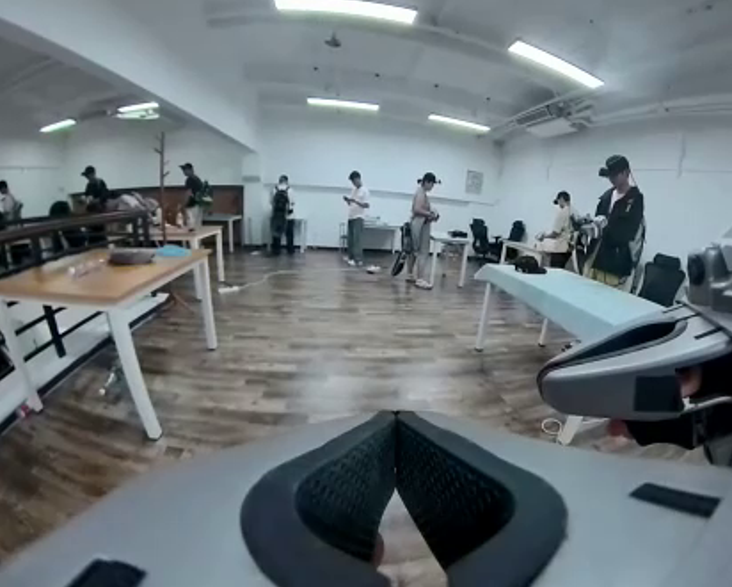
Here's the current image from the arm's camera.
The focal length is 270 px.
Prompt: Is the point at (285, 56) nearer to the camera than the point at (585, 285), or the other way round?
Response: The point at (585, 285).

Prompt: At what distance from the camera does the point at (558, 329) appear?
Response: 2.60 m.

Prompt: How far back from the point at (180, 326) is the point at (196, 237) along the optical axis?
Response: 0.36 m.

Prompt: does the point at (302, 221) sit further than 9 m away from the lens
Response: Nope.

Prompt: How far back from the lens is the point at (485, 86)?
Response: 3.59 m.

Prompt: What's the as-the-crow-flies distance from the point at (558, 329) to the point at (302, 221)?
Response: 5.03 m.

